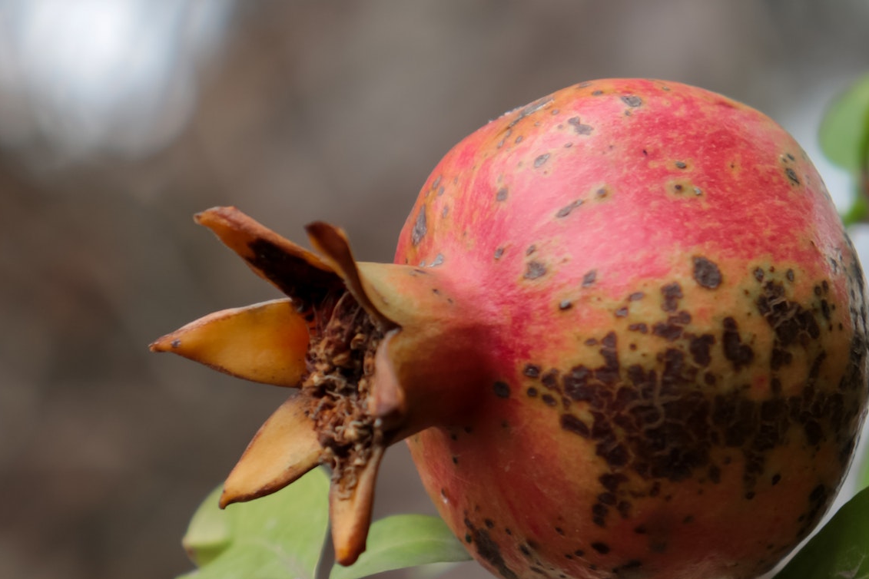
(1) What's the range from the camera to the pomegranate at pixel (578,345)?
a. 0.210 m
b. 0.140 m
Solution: b.
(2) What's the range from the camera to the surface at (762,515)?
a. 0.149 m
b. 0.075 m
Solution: a.
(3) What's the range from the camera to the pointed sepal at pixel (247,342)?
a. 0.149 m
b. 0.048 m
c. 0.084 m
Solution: a.
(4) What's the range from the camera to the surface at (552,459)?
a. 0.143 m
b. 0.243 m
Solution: a.
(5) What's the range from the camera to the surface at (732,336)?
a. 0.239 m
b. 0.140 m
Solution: b.
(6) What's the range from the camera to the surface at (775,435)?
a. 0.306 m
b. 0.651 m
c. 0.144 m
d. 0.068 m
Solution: c.
